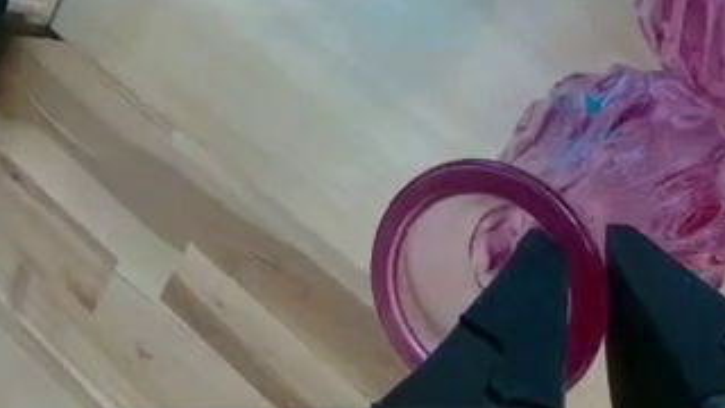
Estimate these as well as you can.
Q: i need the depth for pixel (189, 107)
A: Approx. 28.7 centimeters
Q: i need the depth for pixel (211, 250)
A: Approx. 47.9 centimeters
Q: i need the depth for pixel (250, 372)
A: Approx. 47.0 centimeters
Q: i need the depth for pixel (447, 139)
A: Approx. 23.3 centimeters
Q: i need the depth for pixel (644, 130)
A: Approx. 13.4 centimeters
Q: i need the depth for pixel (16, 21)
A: Approx. 55.2 centimeters
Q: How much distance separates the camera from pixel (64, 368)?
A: Approx. 55.0 centimeters
